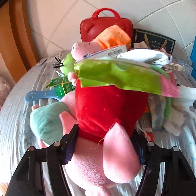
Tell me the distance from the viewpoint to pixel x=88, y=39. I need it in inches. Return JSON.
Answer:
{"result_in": 19.7}
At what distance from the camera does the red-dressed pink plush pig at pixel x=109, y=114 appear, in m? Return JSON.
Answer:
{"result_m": 0.088}
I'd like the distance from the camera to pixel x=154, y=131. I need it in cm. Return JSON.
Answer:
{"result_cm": 21.4}
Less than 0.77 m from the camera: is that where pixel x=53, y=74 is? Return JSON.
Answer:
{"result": true}
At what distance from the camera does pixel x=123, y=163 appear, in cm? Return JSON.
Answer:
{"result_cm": 6.4}
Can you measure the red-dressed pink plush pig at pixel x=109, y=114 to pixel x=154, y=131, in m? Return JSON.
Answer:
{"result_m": 0.211}
